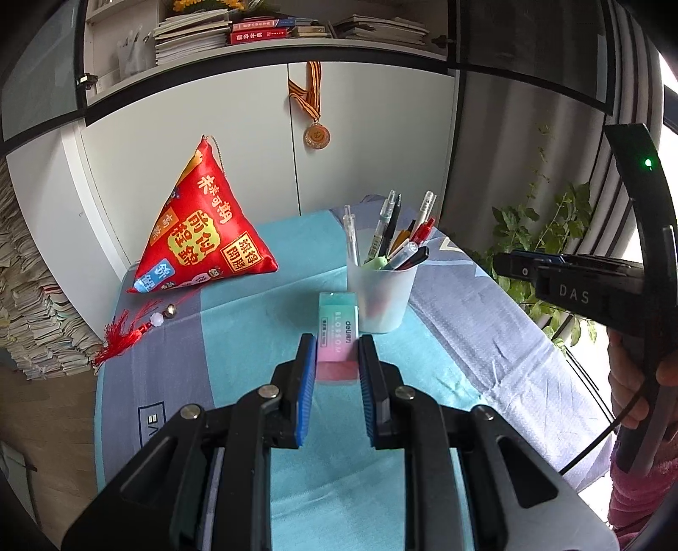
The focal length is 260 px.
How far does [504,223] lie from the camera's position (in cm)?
55.1

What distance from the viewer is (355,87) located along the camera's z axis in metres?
0.528

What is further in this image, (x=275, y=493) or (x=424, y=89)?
(x=424, y=89)

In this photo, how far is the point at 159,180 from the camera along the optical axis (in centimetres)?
47.8

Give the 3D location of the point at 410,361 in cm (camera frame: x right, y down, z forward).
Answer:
(7.5, 9.0, 26.0)

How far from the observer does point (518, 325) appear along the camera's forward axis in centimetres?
28.2

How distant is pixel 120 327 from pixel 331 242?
0.367 metres

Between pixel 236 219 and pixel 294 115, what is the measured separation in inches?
14.80

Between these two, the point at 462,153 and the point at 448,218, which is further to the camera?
the point at 448,218

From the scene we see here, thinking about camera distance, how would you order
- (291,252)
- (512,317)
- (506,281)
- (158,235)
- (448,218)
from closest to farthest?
1. (158,235)
2. (512,317)
3. (291,252)
4. (506,281)
5. (448,218)

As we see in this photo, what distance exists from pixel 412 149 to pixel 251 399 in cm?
80.9

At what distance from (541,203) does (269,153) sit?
707 millimetres

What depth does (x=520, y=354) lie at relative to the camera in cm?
24.9

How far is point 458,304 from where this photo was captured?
316mm

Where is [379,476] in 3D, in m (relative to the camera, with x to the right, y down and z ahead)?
(0.034, 0.170, 0.171)

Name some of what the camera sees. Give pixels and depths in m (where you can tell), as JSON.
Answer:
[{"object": "shelf", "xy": [262, 47]}, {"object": "eraser", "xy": [338, 331], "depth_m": 0.123}, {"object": "medal", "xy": [317, 137], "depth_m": 0.569}]

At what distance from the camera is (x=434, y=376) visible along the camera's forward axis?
0.244 metres

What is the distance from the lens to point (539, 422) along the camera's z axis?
0.183 metres
